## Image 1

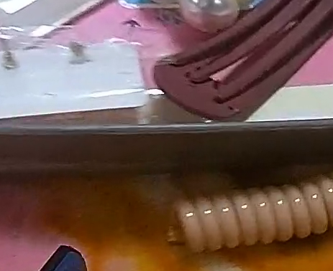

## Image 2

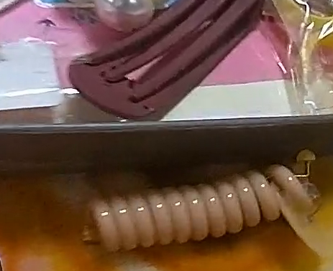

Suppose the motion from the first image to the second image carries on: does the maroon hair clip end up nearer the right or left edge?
left
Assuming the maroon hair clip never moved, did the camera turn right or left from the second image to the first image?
left
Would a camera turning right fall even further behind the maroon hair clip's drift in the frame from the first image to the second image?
yes
